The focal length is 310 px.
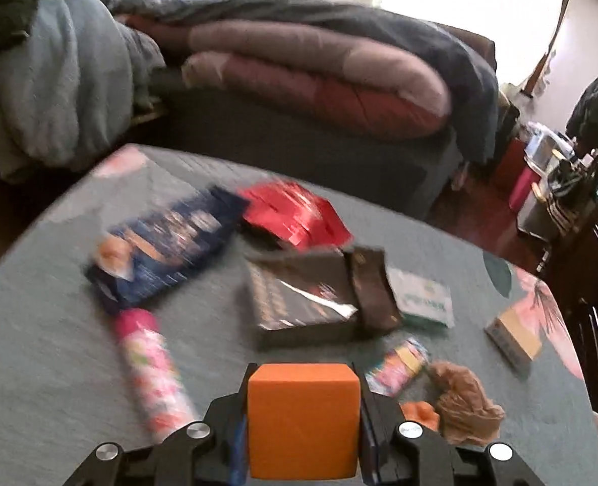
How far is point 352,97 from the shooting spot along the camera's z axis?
1.501ft

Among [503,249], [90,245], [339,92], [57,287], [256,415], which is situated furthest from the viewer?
[503,249]

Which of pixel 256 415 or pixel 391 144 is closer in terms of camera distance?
pixel 256 415

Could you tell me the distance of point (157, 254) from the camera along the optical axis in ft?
0.616

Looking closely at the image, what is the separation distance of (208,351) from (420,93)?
1.419 feet

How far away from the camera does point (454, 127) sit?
459mm

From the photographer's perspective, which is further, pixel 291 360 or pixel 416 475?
pixel 291 360

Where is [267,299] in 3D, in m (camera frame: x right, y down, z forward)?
(-0.017, 0.031, 0.170)

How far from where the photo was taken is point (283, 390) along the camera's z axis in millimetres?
79

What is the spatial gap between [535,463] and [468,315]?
0.140 m

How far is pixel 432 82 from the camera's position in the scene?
0.380 metres

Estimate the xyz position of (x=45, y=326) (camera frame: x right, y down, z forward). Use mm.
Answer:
(-158, 44, 138)

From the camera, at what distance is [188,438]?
0.062 meters

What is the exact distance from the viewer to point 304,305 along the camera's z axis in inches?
6.76

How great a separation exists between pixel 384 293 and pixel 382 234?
0.115 metres

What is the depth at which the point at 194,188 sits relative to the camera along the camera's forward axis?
274 millimetres

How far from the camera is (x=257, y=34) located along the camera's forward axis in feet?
1.634

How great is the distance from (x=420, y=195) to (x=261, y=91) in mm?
339

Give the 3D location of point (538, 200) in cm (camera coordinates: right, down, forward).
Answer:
(151.0, -34.0, 152.4)

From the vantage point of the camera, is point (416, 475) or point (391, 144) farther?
point (391, 144)

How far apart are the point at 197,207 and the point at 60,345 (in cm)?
14.4

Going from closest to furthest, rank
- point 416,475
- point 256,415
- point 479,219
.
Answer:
point 416,475 → point 256,415 → point 479,219

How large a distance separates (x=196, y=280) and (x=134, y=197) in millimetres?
119
